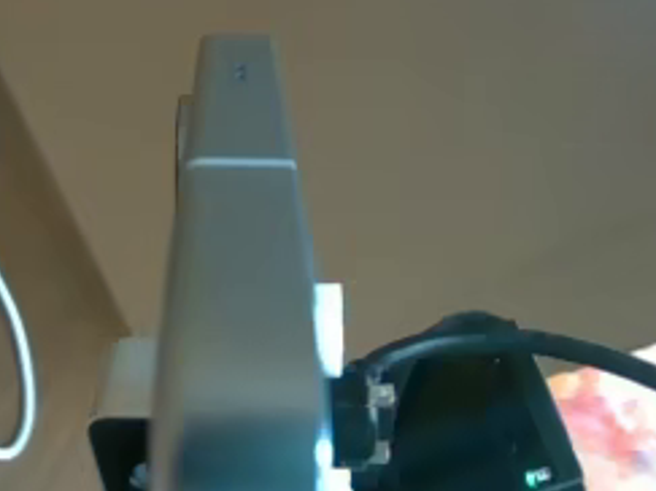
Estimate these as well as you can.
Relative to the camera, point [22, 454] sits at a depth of 66 cm.
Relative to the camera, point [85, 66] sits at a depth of 91 cm.
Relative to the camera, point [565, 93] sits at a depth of 90 cm.
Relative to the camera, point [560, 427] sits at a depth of 27 cm.
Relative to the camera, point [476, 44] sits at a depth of 89 cm.
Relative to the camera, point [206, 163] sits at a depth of 9 cm.
